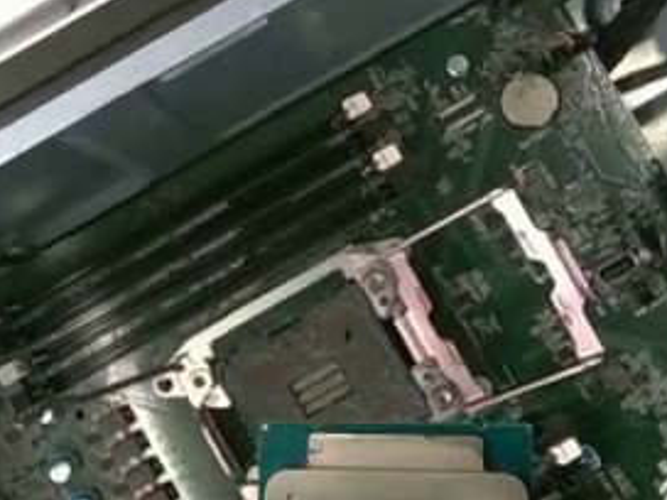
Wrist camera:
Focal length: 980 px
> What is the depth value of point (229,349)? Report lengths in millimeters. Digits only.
341
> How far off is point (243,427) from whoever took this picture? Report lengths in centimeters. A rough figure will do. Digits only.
34
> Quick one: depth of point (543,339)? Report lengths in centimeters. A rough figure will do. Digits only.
34
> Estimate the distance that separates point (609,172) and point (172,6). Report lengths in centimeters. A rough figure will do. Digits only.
20
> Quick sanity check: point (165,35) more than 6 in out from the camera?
yes
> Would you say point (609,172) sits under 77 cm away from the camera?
yes
